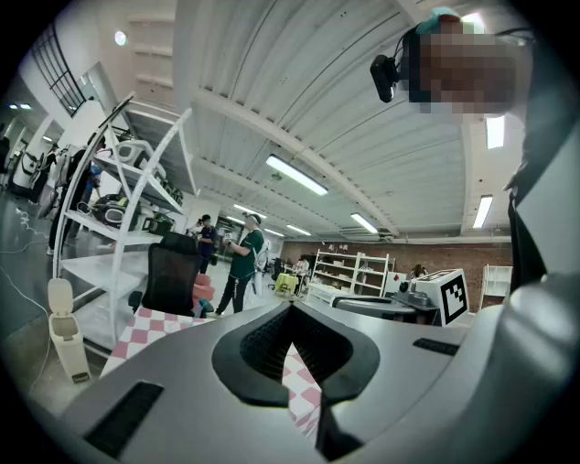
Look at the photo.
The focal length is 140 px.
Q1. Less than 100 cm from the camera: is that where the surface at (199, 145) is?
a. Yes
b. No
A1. b

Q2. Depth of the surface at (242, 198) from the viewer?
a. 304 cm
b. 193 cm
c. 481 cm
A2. c

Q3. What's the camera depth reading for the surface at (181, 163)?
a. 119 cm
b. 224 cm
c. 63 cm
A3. a

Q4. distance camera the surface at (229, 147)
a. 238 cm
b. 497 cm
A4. a

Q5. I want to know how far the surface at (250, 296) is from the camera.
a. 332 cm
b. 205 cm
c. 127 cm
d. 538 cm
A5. a

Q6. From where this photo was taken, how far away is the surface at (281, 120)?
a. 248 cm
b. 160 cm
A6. b

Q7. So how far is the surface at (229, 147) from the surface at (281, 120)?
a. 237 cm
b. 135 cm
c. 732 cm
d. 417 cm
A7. b

